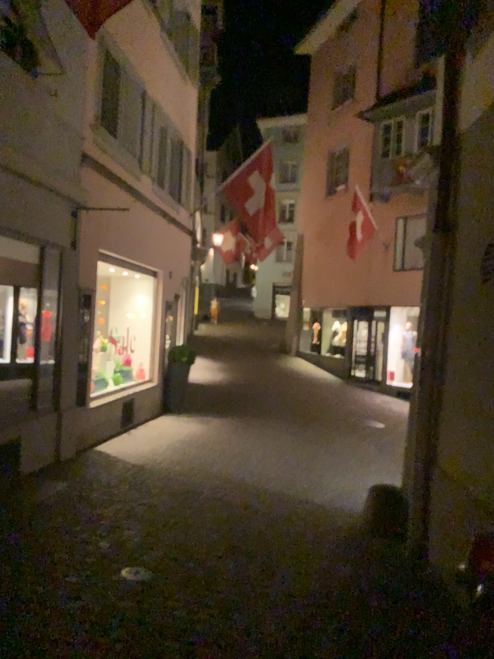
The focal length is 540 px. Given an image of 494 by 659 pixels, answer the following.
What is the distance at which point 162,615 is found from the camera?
3.04 metres

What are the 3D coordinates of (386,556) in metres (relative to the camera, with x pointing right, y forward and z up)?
(1.07, 4.12, -1.79)

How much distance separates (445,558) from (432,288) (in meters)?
2.04

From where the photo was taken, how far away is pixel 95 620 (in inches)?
114

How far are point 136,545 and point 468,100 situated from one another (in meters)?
4.23

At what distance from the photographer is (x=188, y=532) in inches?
174

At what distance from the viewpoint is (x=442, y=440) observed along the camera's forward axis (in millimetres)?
3979

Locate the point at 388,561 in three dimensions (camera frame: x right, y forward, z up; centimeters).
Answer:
(106, 402, -178)

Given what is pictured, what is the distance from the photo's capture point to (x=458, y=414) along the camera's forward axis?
156 inches

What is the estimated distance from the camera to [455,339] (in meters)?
4.15

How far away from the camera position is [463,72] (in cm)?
419

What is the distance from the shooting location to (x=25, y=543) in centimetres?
381

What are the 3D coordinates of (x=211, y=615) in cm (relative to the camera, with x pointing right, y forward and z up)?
(-20, 308, -167)

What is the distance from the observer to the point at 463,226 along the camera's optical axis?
4199 mm
